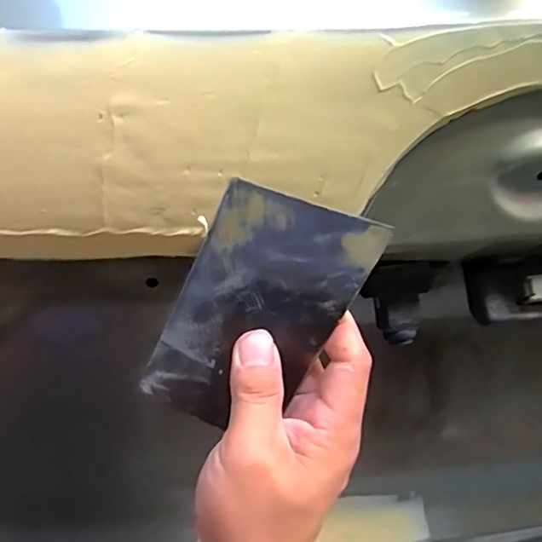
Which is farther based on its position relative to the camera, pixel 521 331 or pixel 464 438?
pixel 464 438

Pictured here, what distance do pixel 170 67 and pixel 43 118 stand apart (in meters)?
0.059

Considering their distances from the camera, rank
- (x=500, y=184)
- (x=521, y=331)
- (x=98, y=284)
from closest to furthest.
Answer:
(x=500, y=184)
(x=98, y=284)
(x=521, y=331)

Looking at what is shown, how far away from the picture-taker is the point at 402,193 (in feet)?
0.883

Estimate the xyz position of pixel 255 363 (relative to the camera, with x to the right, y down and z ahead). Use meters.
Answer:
(-0.007, 0.044, 0.259)

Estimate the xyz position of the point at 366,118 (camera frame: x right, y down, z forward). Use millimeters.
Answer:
(42, -68, 242)

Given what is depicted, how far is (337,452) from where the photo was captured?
0.799 ft

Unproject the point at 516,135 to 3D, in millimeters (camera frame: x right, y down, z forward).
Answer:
(119, -66, 265)

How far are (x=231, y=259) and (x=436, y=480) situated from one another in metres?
0.291

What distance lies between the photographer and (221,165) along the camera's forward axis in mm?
242

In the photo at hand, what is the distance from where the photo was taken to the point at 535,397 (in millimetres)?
413

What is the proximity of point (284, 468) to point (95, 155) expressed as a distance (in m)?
0.157

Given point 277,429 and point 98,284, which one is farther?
point 98,284

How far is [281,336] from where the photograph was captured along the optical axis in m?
0.266

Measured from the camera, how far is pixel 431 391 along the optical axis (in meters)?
0.393

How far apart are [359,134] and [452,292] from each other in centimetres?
16.1

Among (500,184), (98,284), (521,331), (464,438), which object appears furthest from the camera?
(464,438)

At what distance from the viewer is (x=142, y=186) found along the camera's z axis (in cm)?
24.2

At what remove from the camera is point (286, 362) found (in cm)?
27.0

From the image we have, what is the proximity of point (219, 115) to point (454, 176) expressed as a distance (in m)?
0.120

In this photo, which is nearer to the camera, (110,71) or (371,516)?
(110,71)

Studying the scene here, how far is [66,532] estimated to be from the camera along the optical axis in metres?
0.433

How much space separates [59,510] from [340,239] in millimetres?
341
